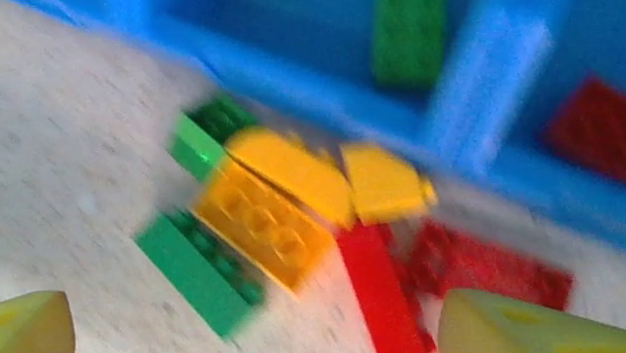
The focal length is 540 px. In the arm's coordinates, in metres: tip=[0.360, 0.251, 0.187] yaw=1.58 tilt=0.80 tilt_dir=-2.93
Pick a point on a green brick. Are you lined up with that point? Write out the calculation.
Green brick: at (194, 260)
Where the gripper would land if lowered straight down: (328, 305)
Error right in the picture ≈ -0.057 m
Error up in the picture ≈ 0.020 m
Picture right, in the arm's axes = (cos(yaw), sin(yaw)) = (cos(1.58), sin(1.58)) = (-0.009, 1.000)
Picture up, in the arm's axes = (-sin(yaw), cos(yaw)) = (-1.000, -0.009)
Move = error right * picture right + error up * picture up = -0.057 * (-0.009, 1.000) + 0.020 * (-1.000, -0.009) = (-0.019, -0.057) m
New position = tip + move = (0.360, 0.251) + (-0.019, -0.057) = (0.341, 0.194) m
Distance to move = sqrt((-0.019)^2 + (-0.057)^2) = 0.060 m
Lined up (within 0.02 m)? 0.060 >= 0.02, so no
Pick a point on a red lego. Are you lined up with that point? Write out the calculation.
Red lego: at (448, 258)
Where the gripper would land if lowered straight down: (328, 305)
Error right in the picture ≈ 0.053 m
Error up in the picture ≈ 0.019 m
Picture right, in the arm's axes = (cos(yaw), sin(yaw)) = (cos(1.58), sin(1.58)) = (-0.009, 1.000)
Picture up, in the arm's axes = (-sin(yaw), cos(yaw)) = (-1.000, -0.009)
Move = error right * picture right + error up * picture up = 0.053 * (-0.009, 1.000) + 0.019 * (-1.000, -0.009) = (-0.019, 0.053) m
New position = tip + move = (0.360, 0.251) + (-0.019, 0.053) = (0.341, 0.304) m
Distance to move = sqrt((-0.019)^2 + 0.053^2) = 0.056 m
Lined up (within 0.02 m)? 0.056 >= 0.02, so no
